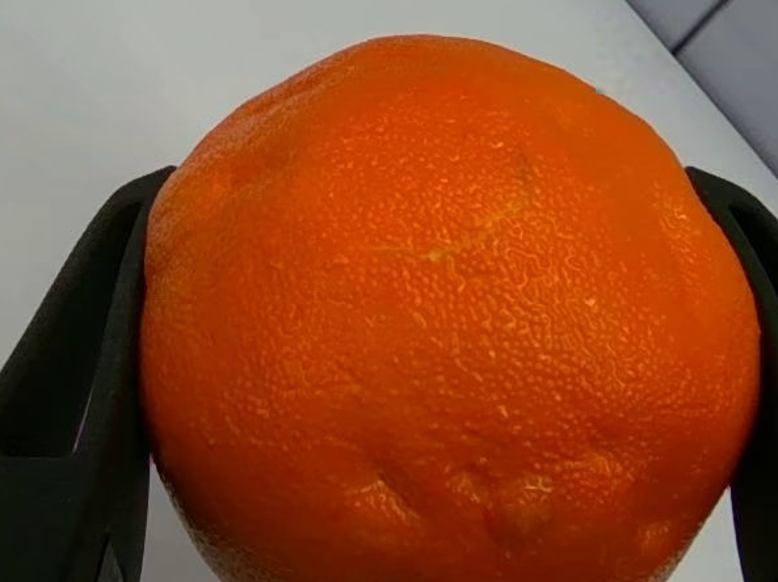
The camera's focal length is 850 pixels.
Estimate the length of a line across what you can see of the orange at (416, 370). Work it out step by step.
Physical size ≈ 6.5 cm
Edge pixels: (172, 493), (714, 222)
Apparent size = √((714 − 172)² + (493 − 222)²) = 606 px
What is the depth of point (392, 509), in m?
0.075
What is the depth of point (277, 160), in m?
0.087
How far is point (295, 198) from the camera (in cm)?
8.2
